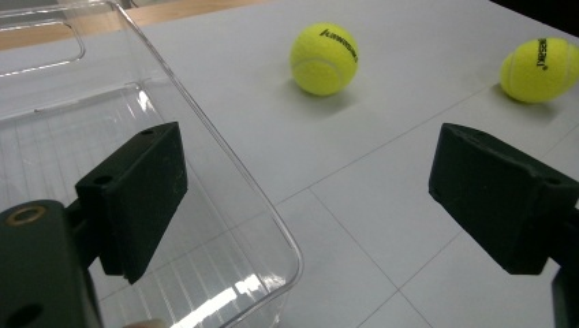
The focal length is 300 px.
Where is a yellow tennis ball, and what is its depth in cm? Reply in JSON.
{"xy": [324, 49], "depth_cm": 25.6}
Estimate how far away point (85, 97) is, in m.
0.254
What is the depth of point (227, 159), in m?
0.133
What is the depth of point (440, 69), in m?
0.364
